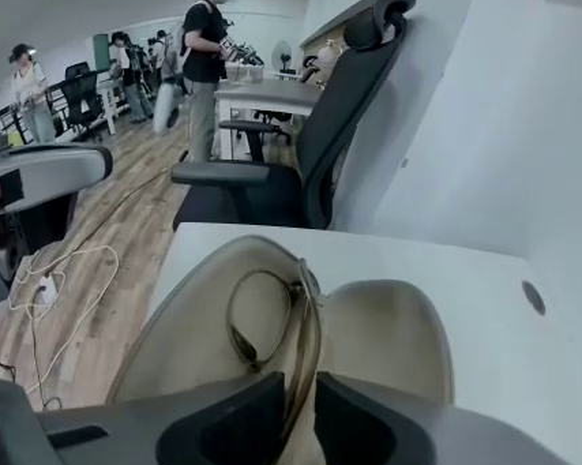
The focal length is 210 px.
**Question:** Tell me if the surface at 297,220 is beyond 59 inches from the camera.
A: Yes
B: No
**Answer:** B: No

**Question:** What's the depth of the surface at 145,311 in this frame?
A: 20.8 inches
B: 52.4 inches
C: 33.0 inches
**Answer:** C: 33.0 inches

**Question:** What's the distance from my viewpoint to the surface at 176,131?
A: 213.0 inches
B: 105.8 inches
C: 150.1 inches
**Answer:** B: 105.8 inches

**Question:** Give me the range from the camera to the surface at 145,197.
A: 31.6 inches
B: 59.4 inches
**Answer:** B: 59.4 inches

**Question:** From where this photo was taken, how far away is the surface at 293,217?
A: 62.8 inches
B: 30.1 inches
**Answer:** B: 30.1 inches

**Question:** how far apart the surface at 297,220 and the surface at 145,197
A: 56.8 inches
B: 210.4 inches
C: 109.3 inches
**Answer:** A: 56.8 inches

